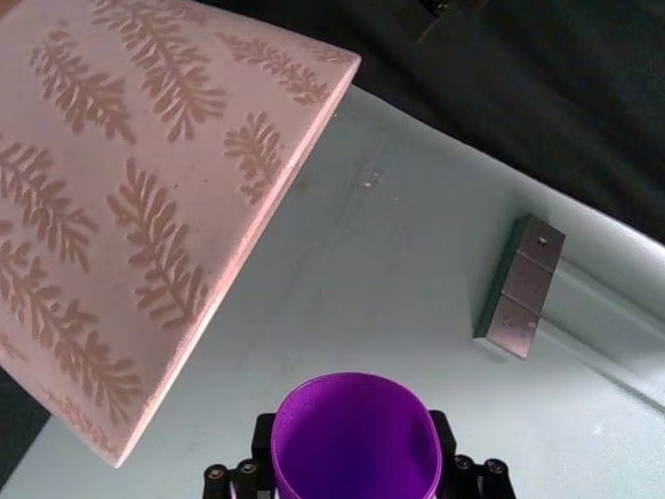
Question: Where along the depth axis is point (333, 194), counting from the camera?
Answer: approximately 81.8 cm

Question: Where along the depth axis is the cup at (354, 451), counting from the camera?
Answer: approximately 16.1 cm

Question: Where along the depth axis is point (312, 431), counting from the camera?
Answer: approximately 15.9 cm

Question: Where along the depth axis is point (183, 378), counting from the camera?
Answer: approximately 67.7 cm

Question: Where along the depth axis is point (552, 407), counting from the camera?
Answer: approximately 83.2 cm

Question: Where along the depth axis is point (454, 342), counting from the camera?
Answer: approximately 81.8 cm

